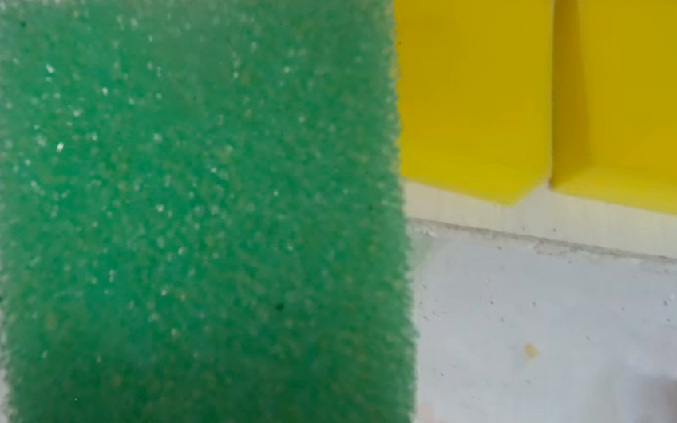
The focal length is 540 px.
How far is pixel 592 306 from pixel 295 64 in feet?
0.849

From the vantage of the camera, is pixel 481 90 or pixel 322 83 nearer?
pixel 322 83

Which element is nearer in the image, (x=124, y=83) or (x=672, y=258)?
(x=124, y=83)

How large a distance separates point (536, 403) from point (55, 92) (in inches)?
10.33

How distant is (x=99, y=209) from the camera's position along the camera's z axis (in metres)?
0.077

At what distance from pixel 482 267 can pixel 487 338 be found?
32 mm

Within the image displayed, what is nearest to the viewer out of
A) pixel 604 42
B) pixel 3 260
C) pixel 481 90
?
pixel 3 260

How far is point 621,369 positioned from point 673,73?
13.2 centimetres

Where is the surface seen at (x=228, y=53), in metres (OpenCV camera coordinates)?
(-0.018, -0.024, 0.083)

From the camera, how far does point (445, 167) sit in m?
0.213

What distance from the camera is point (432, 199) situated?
230mm

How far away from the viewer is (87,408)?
0.248 feet

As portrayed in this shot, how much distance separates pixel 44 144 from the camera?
2.99 inches

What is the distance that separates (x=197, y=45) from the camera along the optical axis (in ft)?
0.268

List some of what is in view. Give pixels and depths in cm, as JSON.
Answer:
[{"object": "held green sponge", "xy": [197, 235], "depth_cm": 8.0}]

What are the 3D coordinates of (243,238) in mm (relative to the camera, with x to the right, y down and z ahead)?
(-15, 4, 82)

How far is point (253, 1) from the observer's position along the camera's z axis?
8.3cm

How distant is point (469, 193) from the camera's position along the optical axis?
0.230 m
